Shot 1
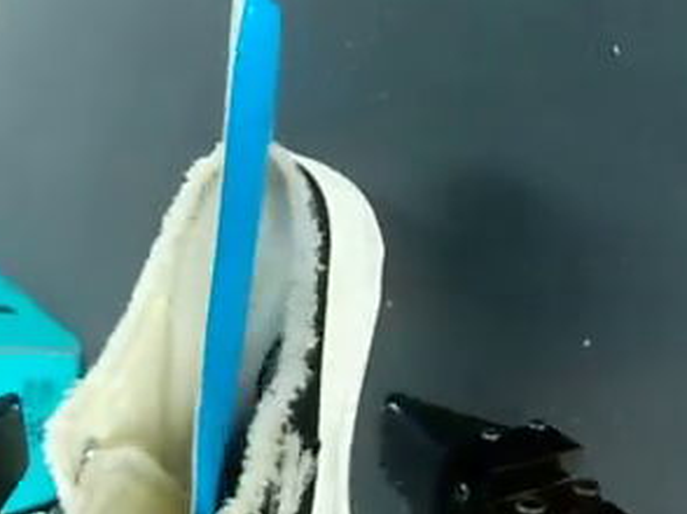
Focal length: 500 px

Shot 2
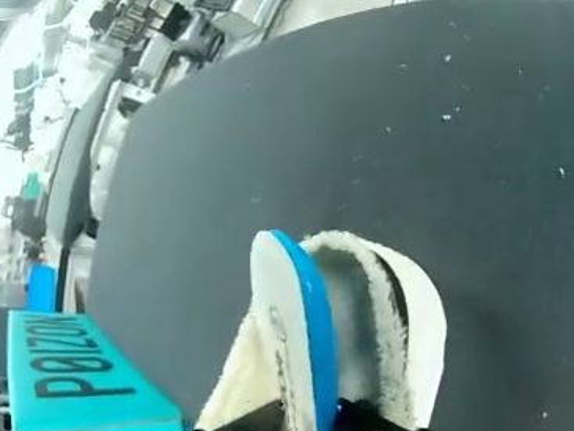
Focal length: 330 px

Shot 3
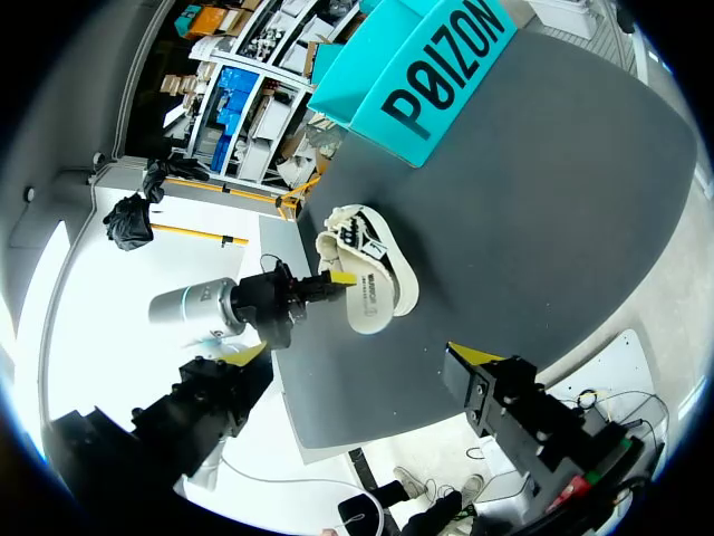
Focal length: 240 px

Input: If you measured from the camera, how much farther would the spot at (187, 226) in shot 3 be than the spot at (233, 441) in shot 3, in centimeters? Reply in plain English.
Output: Something like 78.3 cm.
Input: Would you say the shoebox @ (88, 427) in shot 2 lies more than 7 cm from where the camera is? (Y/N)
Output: Y
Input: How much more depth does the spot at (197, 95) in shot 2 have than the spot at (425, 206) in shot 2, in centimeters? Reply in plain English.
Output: Something like 21.6 cm.
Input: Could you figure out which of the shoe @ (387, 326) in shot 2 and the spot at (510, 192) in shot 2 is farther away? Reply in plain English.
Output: Farther: the spot at (510, 192) in shot 2
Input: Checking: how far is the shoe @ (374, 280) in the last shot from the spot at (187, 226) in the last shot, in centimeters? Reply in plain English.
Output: Estimated: 224.8 cm.
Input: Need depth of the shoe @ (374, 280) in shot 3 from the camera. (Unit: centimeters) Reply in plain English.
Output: 33.5 cm or so.
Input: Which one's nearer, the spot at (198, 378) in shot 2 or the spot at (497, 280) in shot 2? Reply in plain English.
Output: The closer one is the spot at (497, 280) in shot 2.
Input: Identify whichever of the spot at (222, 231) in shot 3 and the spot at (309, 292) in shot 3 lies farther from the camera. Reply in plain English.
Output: Looks like the spot at (222, 231) in shot 3.
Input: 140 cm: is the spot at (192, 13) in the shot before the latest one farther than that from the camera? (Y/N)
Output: Y
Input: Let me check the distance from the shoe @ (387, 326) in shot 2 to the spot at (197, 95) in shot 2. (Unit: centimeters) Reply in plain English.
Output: roughly 35.2 cm
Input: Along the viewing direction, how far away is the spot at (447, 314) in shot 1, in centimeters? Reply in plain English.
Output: That's 18.3 cm.
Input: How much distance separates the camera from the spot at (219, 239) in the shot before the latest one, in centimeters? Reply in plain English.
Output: The spot at (219, 239) in the shot before the latest one sits about 26.0 cm away.
